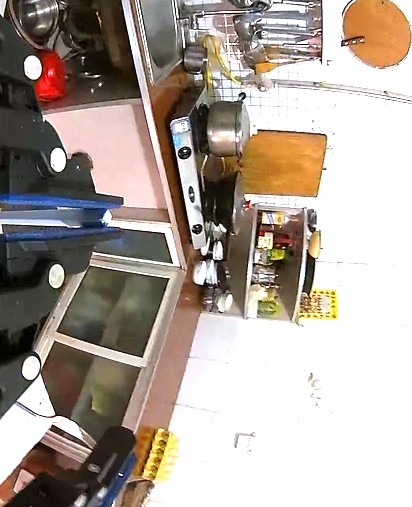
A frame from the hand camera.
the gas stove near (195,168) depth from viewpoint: 1.1m
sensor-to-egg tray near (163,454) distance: 1.2m
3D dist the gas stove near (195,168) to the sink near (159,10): 0.6m
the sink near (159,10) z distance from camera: 0.8m
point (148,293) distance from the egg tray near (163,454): 0.8m
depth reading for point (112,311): 1.5m
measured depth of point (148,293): 1.5m
